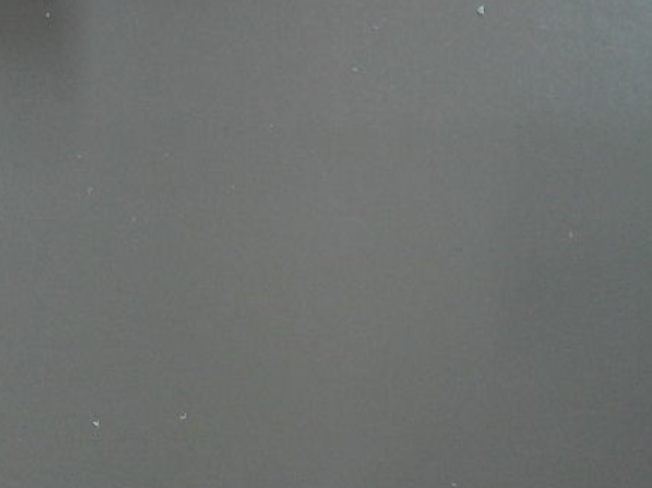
How far does the camera sit from the spot at pixel [478, 481]?
Answer: In this image, the depth of the spot at pixel [478, 481] is roughly 28.9 cm.
camera to the spot at pixel [161, 6] distance pls
Answer: The spot at pixel [161, 6] has a depth from the camera of 32.9 cm.
Distance between the spot at pixel [555, 3] and the spot at pixel [215, 395] please
Answer: The distance from the spot at pixel [555, 3] to the spot at pixel [215, 395] is 24.0 cm.
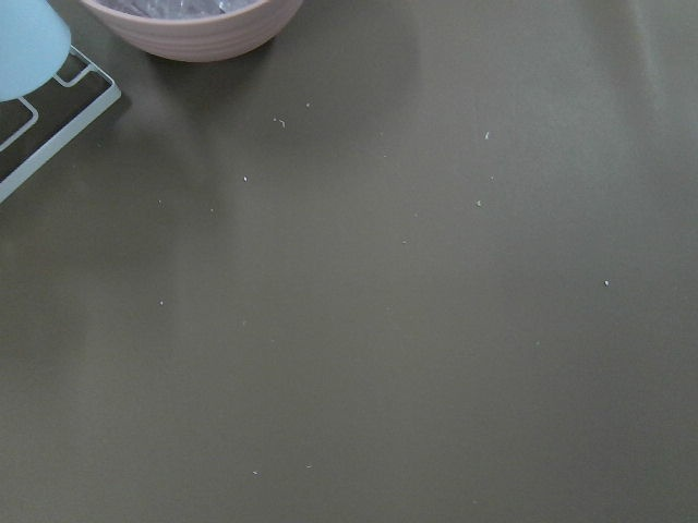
How far does the camera sit from the spot at pixel [448, 67]?
Answer: In this image, the depth of the spot at pixel [448, 67] is roughly 42.3 cm.
camera to the spot at pixel [614, 161] distance pls
Answer: The spot at pixel [614, 161] has a depth from the camera of 41.2 cm.
Distance between the spot at pixel [380, 89] and the spot at pixel [636, 209] please
Answer: The distance from the spot at pixel [380, 89] to the spot at pixel [636, 209] is 22.6 cm.
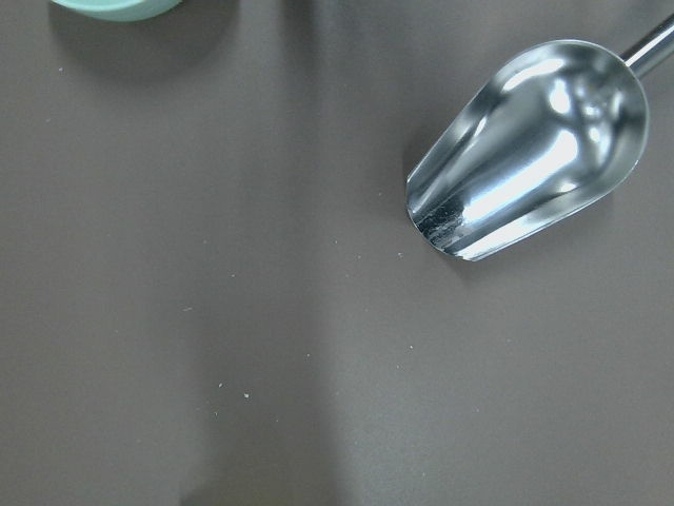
How far does the camera sit from the spot at pixel [343, 115]?
Answer: In this image, the depth of the spot at pixel [343, 115] is roughly 33.1 cm.
camera to the spot at pixel [243, 171] distance pls
Answer: The spot at pixel [243, 171] has a depth from the camera of 33.4 cm.
Distance between the spot at pixel [527, 391] and the spot at pixel [243, 171] please
Answer: The distance from the spot at pixel [527, 391] to the spot at pixel [243, 171] is 24.3 cm.
